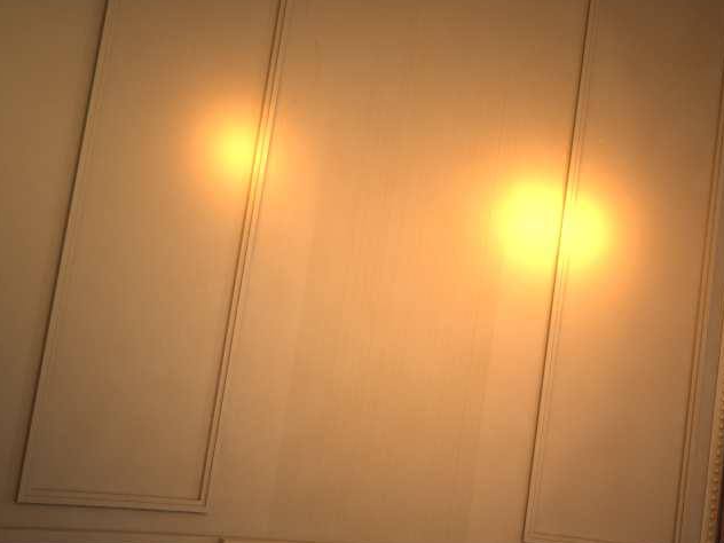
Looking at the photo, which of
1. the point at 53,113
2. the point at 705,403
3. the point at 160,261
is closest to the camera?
the point at 53,113

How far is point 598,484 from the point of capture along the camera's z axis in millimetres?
4261

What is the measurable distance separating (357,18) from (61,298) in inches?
65.5

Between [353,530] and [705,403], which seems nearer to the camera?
[353,530]

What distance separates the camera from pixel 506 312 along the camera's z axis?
4304 mm

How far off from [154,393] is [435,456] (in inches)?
46.9

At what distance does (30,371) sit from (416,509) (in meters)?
1.61

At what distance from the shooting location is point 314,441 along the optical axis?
4006 mm

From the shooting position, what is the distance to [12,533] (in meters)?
3.34

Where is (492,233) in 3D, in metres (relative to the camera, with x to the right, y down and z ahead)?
(0.56, -0.16, 4.33)

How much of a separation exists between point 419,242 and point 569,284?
0.70 m

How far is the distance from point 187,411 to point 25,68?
1.30m

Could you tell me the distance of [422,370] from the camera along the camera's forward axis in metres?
4.19

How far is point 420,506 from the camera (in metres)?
4.13

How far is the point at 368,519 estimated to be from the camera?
13.3 feet

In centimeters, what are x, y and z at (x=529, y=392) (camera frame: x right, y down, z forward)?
(72, 52, 428)

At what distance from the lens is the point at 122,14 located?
3.68 m

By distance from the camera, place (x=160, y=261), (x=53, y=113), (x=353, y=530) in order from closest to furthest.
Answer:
(x=53, y=113) < (x=160, y=261) < (x=353, y=530)

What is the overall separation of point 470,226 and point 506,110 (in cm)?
54

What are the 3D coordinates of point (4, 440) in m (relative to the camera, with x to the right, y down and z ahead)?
(-1.16, 0.55, 3.38)

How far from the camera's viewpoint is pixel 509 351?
429 centimetres

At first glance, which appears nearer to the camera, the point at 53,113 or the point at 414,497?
the point at 53,113

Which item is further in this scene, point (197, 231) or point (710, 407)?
point (710, 407)
